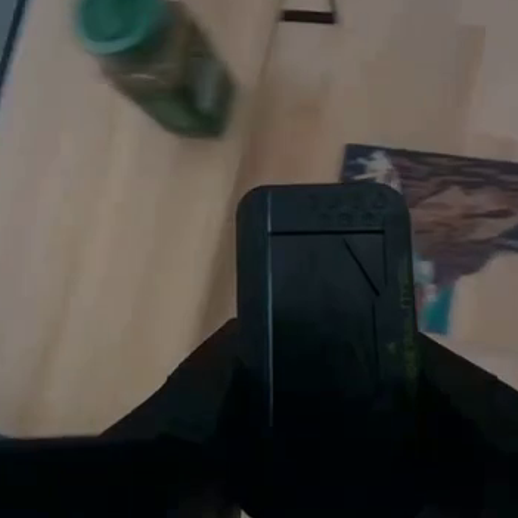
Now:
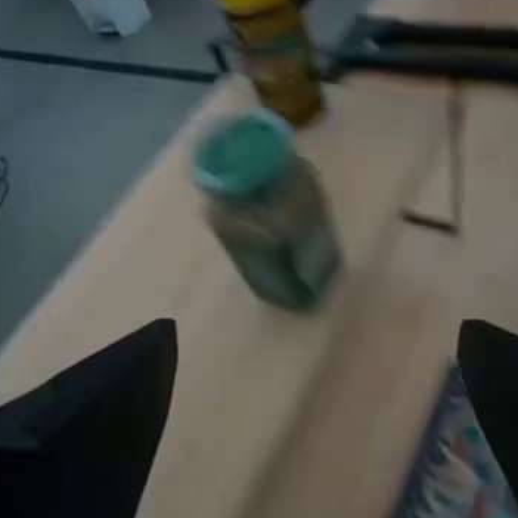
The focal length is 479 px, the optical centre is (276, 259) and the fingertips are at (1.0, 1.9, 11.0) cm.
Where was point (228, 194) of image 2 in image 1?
[118, 52]
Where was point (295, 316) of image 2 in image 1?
[207, 142]
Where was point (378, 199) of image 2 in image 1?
[253, 12]
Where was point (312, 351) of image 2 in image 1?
[228, 168]
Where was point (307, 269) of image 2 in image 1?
[206, 100]
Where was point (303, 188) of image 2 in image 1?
[183, 31]
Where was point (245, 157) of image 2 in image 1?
[124, 16]
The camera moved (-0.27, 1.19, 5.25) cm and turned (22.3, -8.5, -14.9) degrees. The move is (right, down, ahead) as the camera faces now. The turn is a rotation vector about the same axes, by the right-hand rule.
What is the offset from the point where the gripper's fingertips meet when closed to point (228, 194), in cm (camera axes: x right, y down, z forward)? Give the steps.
Match in image 1: (118, 52)
Lens distortion: small
Corrected for the turn = (118, 52) rotated by (-22.3, 8.5, 14.9) degrees = (233, 231)
Parallax in y = 231 - 194 = 37 px
Pixels from centre = 231 - 259 = -28 px
Depth = (focal length * move down - pixels from centre * move ahead) / parallax = (479 * 1.19 - (-28) * 5.25) / 37 = (570.01 - (-147)) / 37 = 717.01 / 37 = 19.4 cm
Right of the camera = (x - centre x) * depth / focal length = (228 - 276) * 19.4 / 479 = -1.9 cm
Down from the camera = (y - centre y) * depth / focal length = (194 - 259) * 19.4 / 479 = -2.6 cm
Offset = (right, down, depth) - fingertips = (-1.9, -2.6, 19.4) - (1.0, 1.9, 11.0) = (-2.9, -4.5, 8.4) cm
If I closed now, would that point be between the fingertips? no
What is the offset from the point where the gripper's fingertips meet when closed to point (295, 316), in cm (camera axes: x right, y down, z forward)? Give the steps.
Match in image 1: (207, 142)
Lens distortion: small
Corrected for the turn = (207, 142) rotated by (-22.3, 8.5, 14.9) degrees = (287, 325)
Parallax in y = 325 - 316 = 9 px, too small to triangulate
Depth by eye: about 26.5 cm
Right of the camera = (x - centre x) * depth / focal length = (295 - 276) * 26.5 / 479 = 1.1 cm
Down from the camera = (y - centre y) * depth / focal length = (316 - 259) * 26.5 / 479 = 3.2 cm
Offset = (right, down, depth) - fingertips = (1.1, 3.2, 26.5) - (1.0, 1.9, 11.0) = (0.1, 1.3, 15.5) cm
If I closed now, would that point be between the fingertips? no
